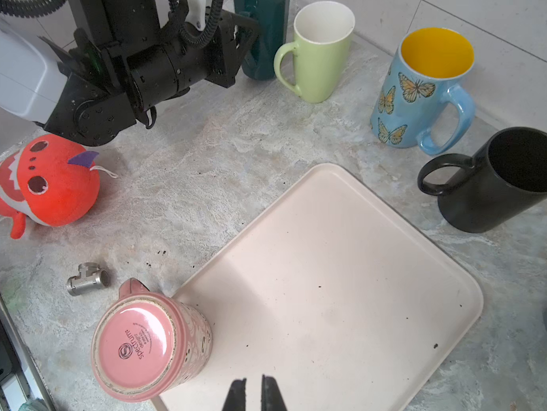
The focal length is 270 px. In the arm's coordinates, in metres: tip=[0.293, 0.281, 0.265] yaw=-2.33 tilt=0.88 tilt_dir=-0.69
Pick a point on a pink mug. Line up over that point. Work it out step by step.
Pink mug: at (150, 343)
Where the gripper would land: (268, 376)
Error right in the image ≈ -0.099 m
Error up in the image ≈ 0.027 m
Image right, in the arm's axes = (cos(yaw), sin(yaw)) = (cos(-2.33), sin(-2.33)) = (-0.688, -0.725)
Image up, in the arm's axes = (-sin(yaw), cos(yaw)) = (0.725, -0.688)
Move = error right × image right + error up × image up = -0.099 × (-0.688, -0.725) + 0.027 × (0.725, -0.688) = (0.088, 0.053) m
New position = tip + move = (0.293, 0.281) + (0.088, 0.053) = (0.381, 0.334) m
Distance to move = √(0.088² + 0.053²) = 0.103 m
Lined up to begin with (within 0.02 m)? 0.103 ≥ 0.02, so no
